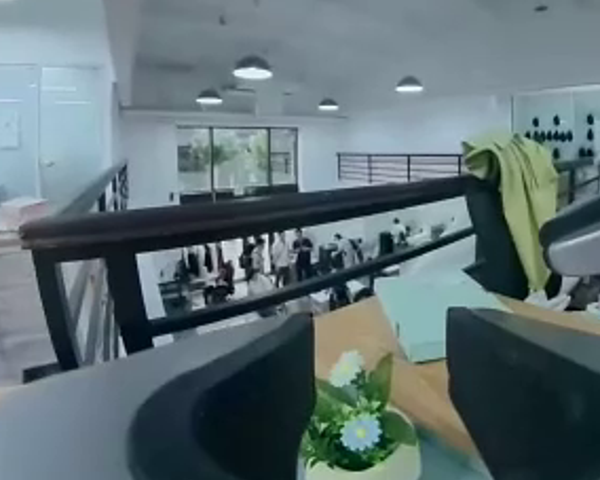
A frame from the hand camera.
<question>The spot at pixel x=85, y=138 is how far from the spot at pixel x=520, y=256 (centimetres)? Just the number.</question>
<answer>509</answer>
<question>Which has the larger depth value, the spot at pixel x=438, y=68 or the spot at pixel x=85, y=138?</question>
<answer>spot at pixel x=438, y=68</answer>
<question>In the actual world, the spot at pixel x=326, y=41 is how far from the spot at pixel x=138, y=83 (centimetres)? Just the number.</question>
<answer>386</answer>
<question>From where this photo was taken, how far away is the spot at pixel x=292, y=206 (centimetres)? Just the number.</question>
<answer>77</answer>
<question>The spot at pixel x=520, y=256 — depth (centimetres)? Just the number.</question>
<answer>99</answer>
